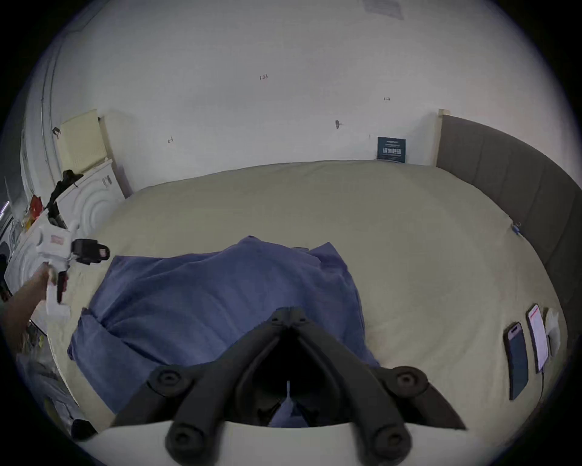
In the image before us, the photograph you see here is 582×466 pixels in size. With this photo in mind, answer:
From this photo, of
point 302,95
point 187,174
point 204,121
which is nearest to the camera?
point 302,95

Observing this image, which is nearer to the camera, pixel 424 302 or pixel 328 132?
pixel 424 302

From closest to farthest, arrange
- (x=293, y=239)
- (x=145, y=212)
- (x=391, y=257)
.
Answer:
(x=391, y=257)
(x=293, y=239)
(x=145, y=212)

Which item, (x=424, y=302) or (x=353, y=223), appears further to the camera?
(x=353, y=223)

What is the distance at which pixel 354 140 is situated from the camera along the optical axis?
0.78 m

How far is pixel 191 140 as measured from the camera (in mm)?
807

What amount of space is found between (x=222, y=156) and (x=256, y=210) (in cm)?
62.9

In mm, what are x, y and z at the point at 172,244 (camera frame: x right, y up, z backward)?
(-304, -28, -374)

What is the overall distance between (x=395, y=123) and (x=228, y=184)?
901mm

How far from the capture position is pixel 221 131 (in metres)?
0.78

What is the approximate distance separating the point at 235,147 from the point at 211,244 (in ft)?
2.29

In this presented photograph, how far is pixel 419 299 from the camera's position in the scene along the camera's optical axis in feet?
0.67

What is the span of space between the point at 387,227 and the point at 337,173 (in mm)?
371

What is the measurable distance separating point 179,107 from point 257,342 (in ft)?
3.80

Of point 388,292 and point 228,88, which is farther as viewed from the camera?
point 228,88

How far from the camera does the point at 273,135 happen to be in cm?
79.3

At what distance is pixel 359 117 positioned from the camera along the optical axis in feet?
2.30

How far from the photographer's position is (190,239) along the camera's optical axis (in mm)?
382

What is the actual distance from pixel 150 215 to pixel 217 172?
0.46 metres

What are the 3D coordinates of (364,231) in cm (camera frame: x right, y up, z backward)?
(15.5, 0.5, -34.3)

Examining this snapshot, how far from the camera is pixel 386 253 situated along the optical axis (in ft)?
0.94

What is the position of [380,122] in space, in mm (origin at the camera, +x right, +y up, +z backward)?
(465, 576, -698)

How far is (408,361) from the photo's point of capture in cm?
14.2
